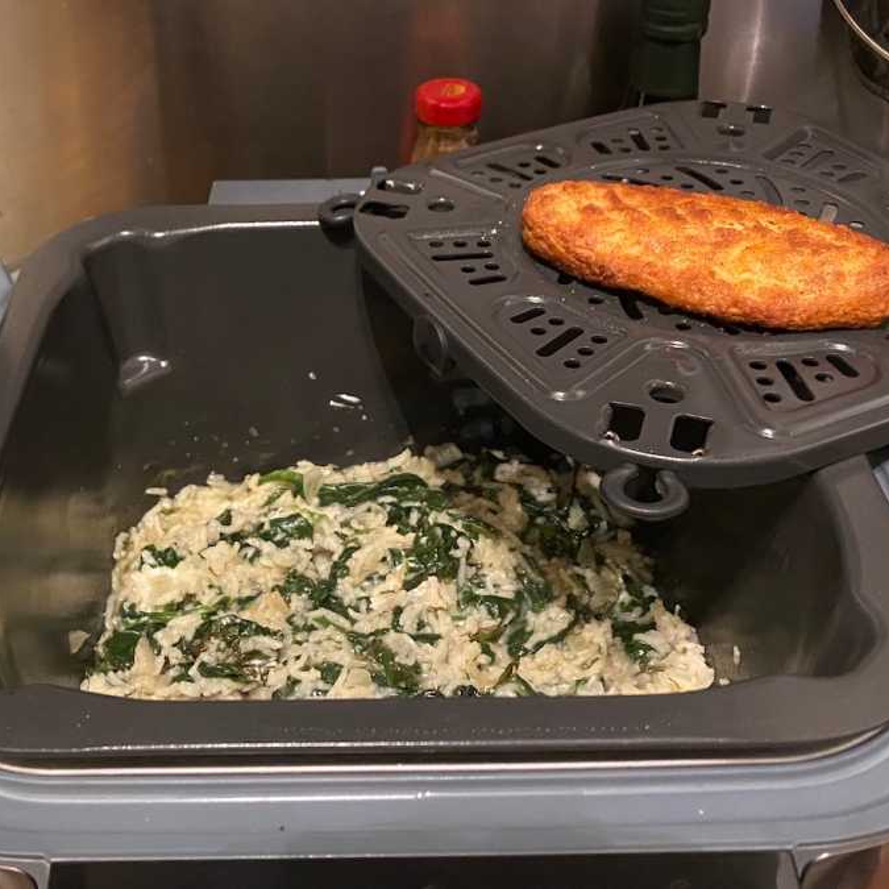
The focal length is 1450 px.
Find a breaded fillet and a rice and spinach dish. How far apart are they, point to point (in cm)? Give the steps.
Breaded fillet: at (713, 254), depth ~ 49.8 cm
Rice and spinach dish: at (391, 588), depth ~ 57.0 cm
Offset in the image plane ~ 16.2 cm
Depth offset = 57.0 - 49.8 = 7.2 cm
Straight-line distance = sqrt(offset in the image plane**2 + depth offset**2) = sqrt(16.2**2 + 7.2**2) = 17.7 cm
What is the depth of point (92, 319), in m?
0.577
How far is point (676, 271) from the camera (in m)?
0.496
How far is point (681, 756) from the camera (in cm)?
40.8
